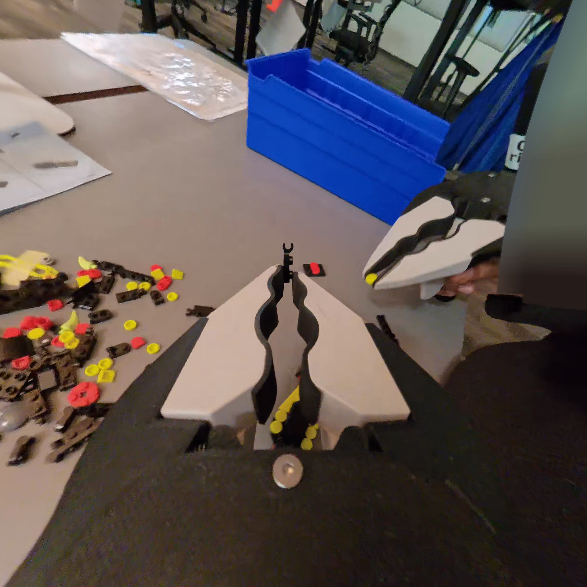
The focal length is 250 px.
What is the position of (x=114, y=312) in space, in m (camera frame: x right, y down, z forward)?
(-0.142, 0.015, 0.201)

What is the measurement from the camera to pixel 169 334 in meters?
0.205

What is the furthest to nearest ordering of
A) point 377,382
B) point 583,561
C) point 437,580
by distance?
point 583,561, point 377,382, point 437,580

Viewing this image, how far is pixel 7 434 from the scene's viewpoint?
145 millimetres

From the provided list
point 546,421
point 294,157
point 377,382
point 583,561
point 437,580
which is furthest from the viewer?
point 294,157

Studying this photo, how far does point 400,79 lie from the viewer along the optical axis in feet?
13.883

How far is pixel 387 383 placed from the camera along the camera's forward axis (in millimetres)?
72

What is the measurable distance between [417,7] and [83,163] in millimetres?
7160

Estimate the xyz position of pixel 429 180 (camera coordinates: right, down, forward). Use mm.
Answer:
(172, -141, 323)

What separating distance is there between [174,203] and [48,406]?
0.219 m

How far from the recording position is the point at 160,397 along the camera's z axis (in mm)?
67

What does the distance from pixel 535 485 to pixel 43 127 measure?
0.545 metres

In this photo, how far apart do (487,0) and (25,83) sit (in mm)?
2530

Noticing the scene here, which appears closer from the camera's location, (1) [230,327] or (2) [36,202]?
(1) [230,327]

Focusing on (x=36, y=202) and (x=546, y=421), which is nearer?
(x=546, y=421)

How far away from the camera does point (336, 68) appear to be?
1.460 feet

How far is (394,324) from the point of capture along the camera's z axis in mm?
281

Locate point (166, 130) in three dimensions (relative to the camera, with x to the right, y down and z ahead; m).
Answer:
(-0.181, -0.232, 0.367)

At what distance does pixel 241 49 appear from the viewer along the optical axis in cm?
246.4

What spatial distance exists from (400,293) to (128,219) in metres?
0.311

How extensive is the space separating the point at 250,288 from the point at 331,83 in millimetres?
514

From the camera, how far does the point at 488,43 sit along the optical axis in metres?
4.359

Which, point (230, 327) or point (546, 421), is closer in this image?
point (230, 327)
